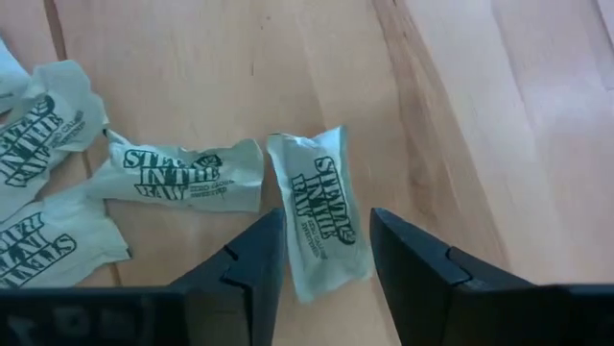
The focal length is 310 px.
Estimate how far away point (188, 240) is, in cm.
11.0
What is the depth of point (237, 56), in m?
0.119
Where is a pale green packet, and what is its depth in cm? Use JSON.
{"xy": [60, 236], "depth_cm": 10.2}
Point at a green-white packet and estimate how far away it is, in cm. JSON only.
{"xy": [329, 251], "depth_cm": 11.1}
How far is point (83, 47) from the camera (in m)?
0.111
